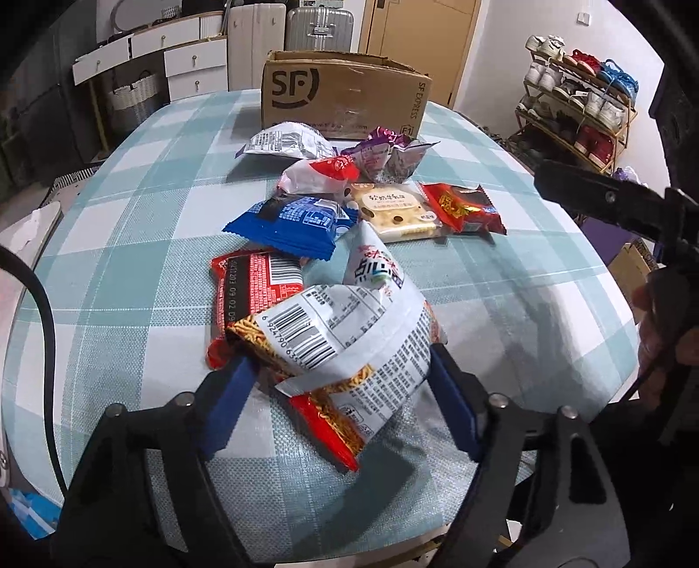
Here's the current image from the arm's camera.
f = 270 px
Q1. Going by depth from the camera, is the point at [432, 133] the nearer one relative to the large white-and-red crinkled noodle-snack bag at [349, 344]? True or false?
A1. False.

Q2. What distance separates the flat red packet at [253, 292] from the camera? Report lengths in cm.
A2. 13.7cm.

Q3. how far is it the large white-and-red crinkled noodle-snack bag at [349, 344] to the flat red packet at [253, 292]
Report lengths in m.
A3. 0.066m.

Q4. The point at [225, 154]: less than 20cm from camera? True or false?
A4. False.

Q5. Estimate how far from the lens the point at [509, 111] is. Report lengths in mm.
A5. 1600mm.

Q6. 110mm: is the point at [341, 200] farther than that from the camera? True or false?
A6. True.

